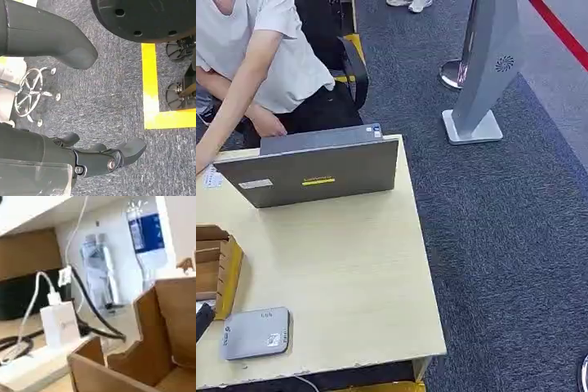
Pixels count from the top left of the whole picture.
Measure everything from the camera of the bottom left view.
- Does the point at [161, 374] or the point at [14, 364] sit farther from the camera?
- the point at [14, 364]
- Does the point at [182, 271] or the point at [21, 380] sit farther from the camera?
- the point at [21, 380]
- Along the viewing direction, how far away is the point at [143, 307]?
- around 228 mm
- From this vantage point, how far off is the point at [153, 297]?
- around 231 mm
- Could you work out the distance between the point at [153, 297] and the point at [161, 374]?
- around 46 mm
